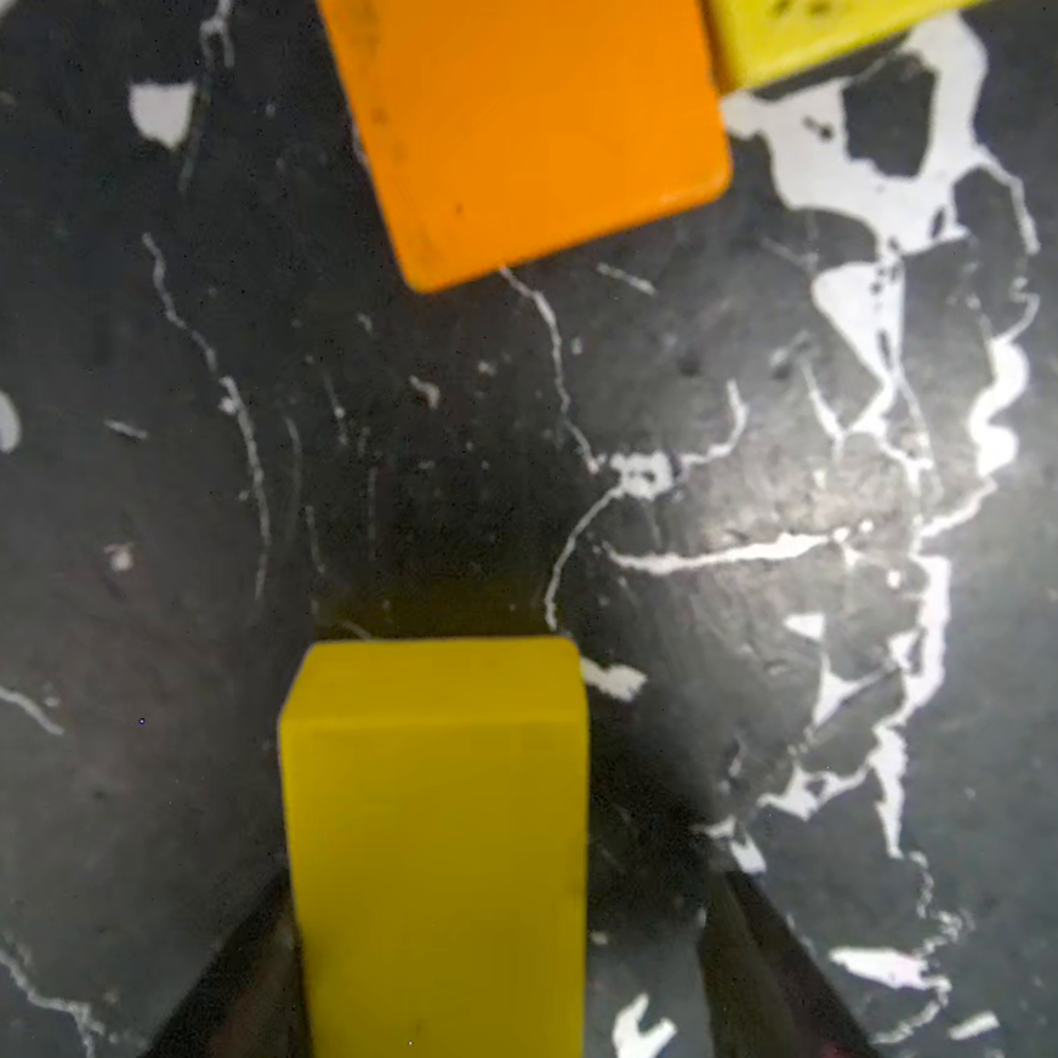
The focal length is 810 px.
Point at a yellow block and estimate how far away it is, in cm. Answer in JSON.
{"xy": [431, 733], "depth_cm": 7.3}
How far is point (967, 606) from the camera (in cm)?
9.1
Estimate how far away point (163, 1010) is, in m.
0.104
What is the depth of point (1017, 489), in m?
0.088
